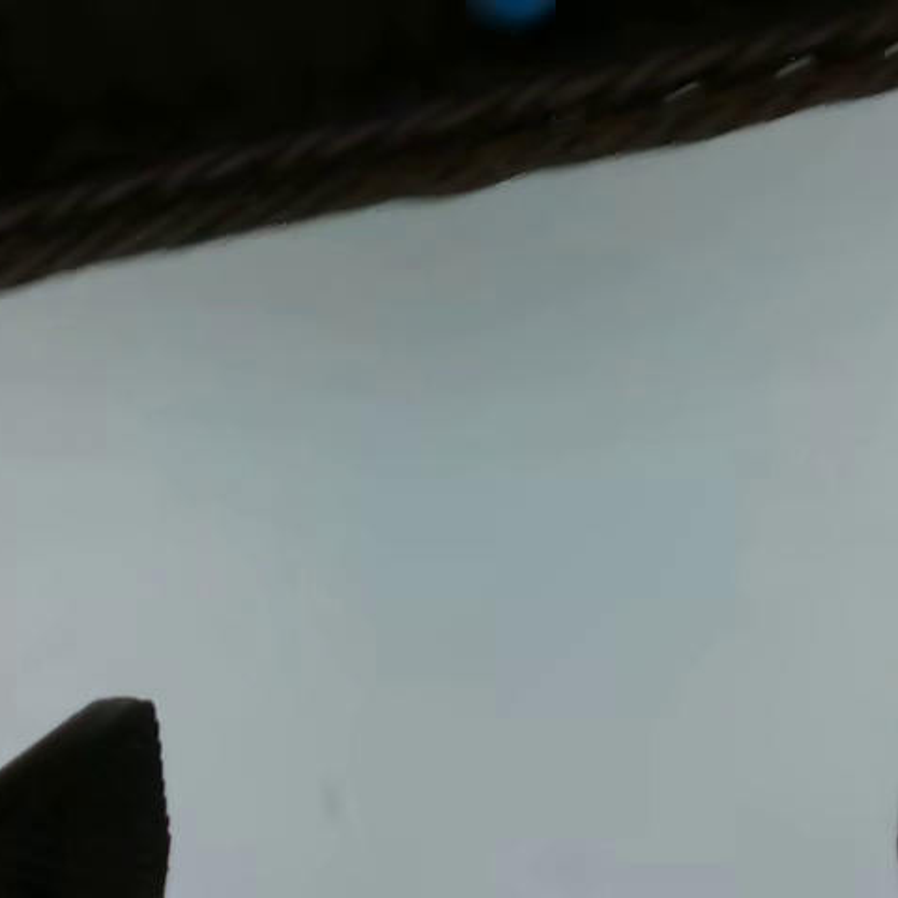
Tell me if the dark brown basket at 81,131 is further right than the fingers. (Y/N)
N
In the camera's picture, would you move the gripper up or down to point at the dark brown basket at 81,131?
Per the wrist feed, pointing the jaws at the dark brown basket at 81,131 needs a move up.
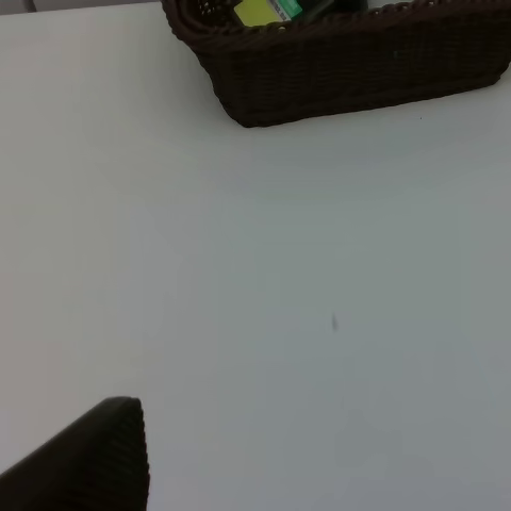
Tell me if the dark basket at 396,53 is further right than the fingers. (Y/N)
Y
In the camera's picture, would you move the gripper up or down to point at the dark basket at 396,53?
Per the wrist feed, pointing the jaws at the dark basket at 396,53 needs a move up.
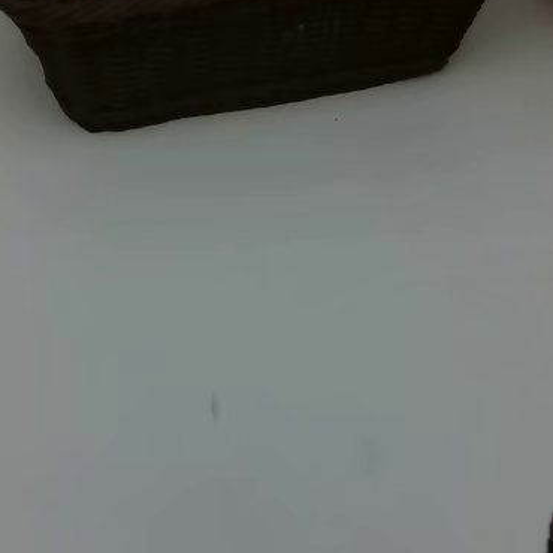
Tell me if the dark brown basket at 295,29 is further right than the fingers. (Y/N)
Y
In the camera's picture, would you move the gripper up or down to point at the dark brown basket at 295,29?
Per the wrist feed, pointing the jaws at the dark brown basket at 295,29 needs a move up.
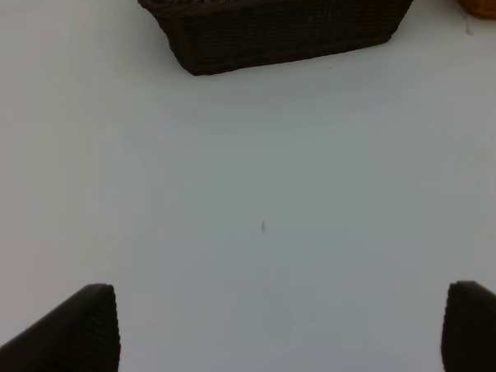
Tell me if the dark basket at 220,34 is further right than the fingers. (Y/N)
N
In the camera's picture, would you move the gripper up or down to point at the dark basket at 220,34?
Per the wrist feed, pointing the jaws at the dark basket at 220,34 needs a move up.
